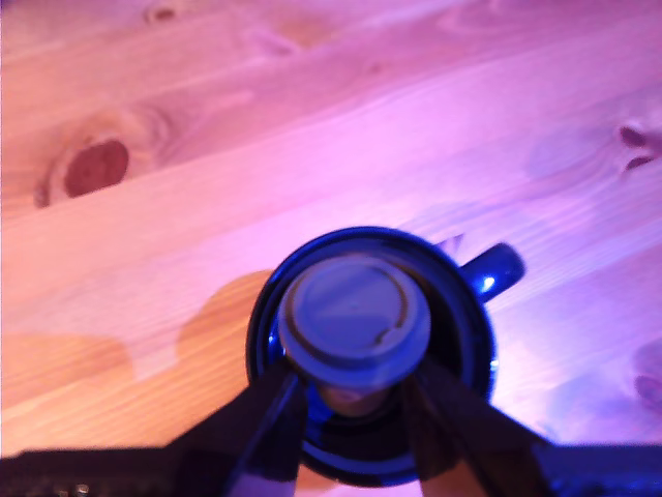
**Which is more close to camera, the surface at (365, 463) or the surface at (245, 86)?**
the surface at (365, 463)

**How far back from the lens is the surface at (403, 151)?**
10.8 inches

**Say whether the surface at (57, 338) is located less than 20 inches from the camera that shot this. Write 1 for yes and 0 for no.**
1

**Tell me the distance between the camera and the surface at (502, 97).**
11.3 inches

